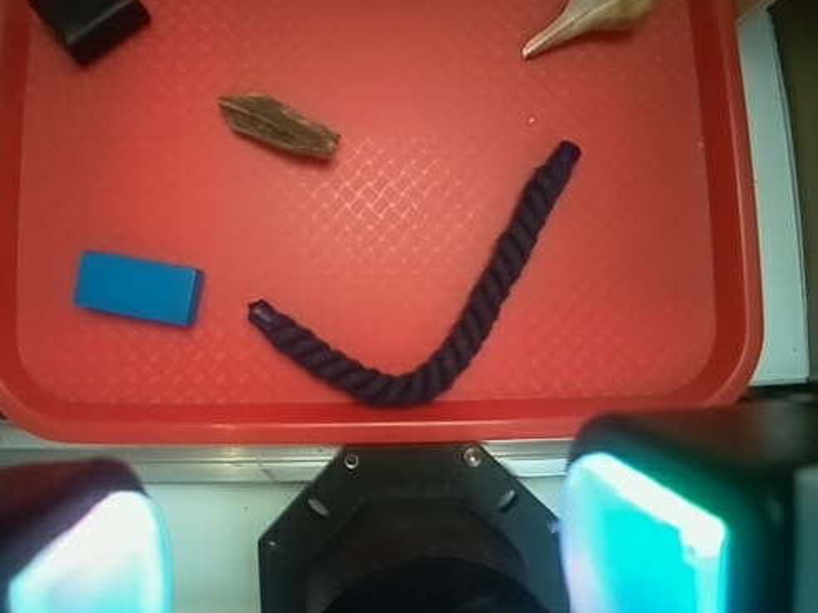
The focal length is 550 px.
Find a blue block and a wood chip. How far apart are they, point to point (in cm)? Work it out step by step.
Blue block: pixel (138, 286), depth ≈ 28.5 cm
Wood chip: pixel (280, 128), depth ≈ 29.7 cm
Gap across the image ≈ 11.2 cm
Depth gap = 29.7 - 28.5 = 1.2 cm
Distance = √(gap across the image² + depth gap²) = √(11.2² + 1.2²) = 11.3 cm
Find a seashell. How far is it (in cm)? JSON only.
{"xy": [597, 7], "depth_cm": 30.3}
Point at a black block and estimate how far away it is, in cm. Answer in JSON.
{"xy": [90, 7], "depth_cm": 28.6}
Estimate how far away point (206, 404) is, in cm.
29.5
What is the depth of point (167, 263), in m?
0.297
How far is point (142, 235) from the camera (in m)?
0.299
